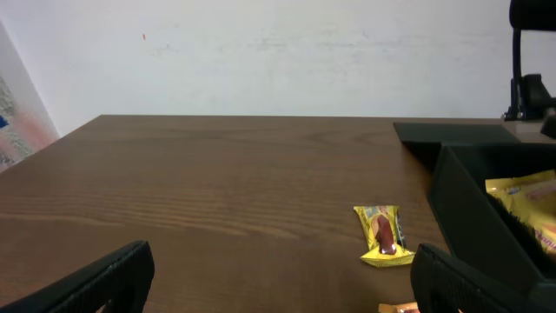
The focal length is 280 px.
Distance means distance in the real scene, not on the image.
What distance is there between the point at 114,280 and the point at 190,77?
2.123 ft

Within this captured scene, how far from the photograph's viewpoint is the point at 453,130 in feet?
1.736

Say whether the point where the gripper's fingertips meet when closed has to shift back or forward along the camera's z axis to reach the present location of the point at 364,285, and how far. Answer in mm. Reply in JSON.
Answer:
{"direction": "forward", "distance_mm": 171}

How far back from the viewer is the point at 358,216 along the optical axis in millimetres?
342

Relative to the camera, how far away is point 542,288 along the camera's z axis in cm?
17.5

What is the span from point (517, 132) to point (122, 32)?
2.733 feet

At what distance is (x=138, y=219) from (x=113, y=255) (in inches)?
12.46

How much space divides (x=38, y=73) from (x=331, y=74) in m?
0.734

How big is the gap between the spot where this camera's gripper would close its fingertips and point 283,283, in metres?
0.199

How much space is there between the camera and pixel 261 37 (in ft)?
1.954

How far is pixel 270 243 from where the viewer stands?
31.7cm

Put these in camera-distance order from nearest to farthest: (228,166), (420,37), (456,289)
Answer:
(456,289) < (228,166) < (420,37)

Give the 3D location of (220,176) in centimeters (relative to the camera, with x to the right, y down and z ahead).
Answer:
(-9.4, 3.0, 43.7)

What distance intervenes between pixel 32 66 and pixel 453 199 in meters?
0.944

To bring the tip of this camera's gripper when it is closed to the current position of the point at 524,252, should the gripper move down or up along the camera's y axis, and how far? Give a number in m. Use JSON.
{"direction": "down", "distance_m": 0.031}

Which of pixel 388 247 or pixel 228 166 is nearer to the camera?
pixel 388 247

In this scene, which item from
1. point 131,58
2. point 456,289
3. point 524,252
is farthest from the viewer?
point 131,58

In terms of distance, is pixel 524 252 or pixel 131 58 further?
pixel 131 58

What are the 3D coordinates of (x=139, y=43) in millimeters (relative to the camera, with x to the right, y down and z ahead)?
(-321, -258, 636)

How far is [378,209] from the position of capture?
0.322m

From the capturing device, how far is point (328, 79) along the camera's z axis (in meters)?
0.619

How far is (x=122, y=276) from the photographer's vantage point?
0.078m

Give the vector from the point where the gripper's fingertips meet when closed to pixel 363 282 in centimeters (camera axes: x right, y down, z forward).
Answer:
(8.0, 8.7, 17.5)

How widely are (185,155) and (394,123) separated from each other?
412mm

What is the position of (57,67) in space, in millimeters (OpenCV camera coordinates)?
(-555, -223, 695)

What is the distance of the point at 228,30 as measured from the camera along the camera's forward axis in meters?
0.598

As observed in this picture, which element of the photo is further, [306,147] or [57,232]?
[306,147]
